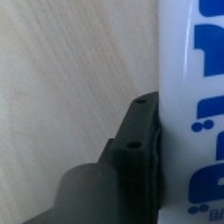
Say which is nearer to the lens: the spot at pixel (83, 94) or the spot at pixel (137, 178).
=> the spot at pixel (137, 178)
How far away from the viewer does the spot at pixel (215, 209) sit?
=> 76 millimetres
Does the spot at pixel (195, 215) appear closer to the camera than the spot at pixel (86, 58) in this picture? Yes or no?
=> yes
